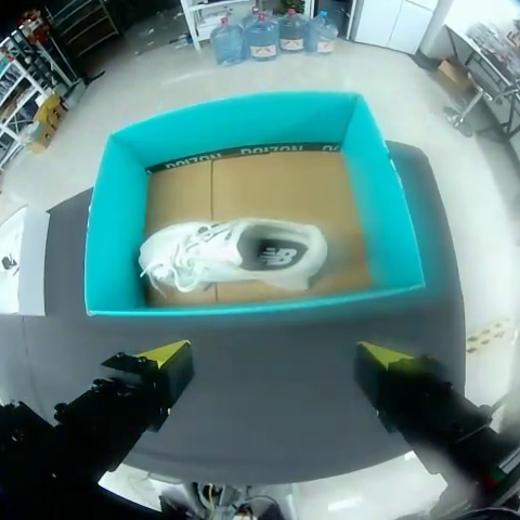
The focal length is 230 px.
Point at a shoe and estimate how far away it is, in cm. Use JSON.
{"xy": [235, 259], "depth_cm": 24.6}
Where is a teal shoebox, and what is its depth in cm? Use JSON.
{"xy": [113, 232], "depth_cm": 28.1}
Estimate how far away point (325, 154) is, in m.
0.397
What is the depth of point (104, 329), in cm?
35.9
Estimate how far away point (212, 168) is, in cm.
39.7
